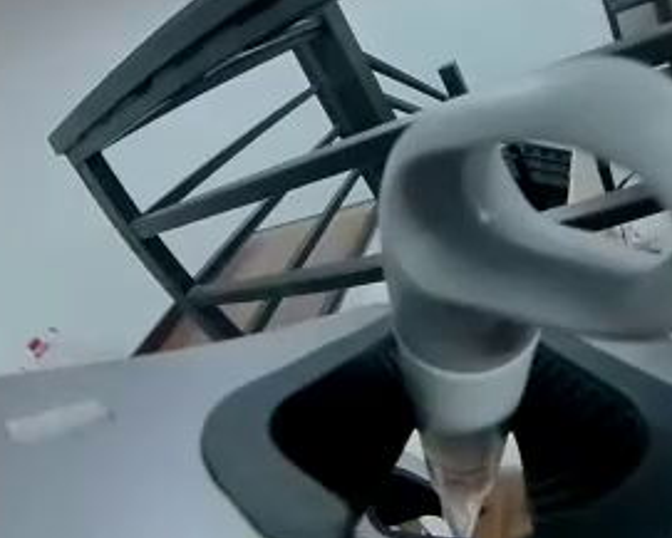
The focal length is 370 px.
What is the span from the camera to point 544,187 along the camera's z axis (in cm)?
451.5

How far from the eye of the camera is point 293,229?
2.445 metres

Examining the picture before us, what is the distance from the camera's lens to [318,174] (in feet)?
1.507

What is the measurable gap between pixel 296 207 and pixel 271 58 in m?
1.684

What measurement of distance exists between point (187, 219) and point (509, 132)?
2.142ft

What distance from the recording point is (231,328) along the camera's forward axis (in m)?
0.906

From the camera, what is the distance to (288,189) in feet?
1.626

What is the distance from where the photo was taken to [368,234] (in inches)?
56.86

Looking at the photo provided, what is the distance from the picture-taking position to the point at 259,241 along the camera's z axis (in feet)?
8.320

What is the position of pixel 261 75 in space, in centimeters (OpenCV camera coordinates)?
(-65.7, -143.0, 276.2)

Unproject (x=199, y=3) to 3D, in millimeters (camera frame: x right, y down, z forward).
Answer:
(-167, -260, 346)

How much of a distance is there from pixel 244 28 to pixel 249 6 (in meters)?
0.027

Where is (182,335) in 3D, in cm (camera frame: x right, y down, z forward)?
(-78.3, 36.3, 209.4)

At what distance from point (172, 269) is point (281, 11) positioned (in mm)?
604

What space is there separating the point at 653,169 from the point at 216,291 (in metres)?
0.776

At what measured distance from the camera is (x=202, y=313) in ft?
2.808

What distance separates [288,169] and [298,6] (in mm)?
204

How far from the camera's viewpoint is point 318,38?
132.8 centimetres
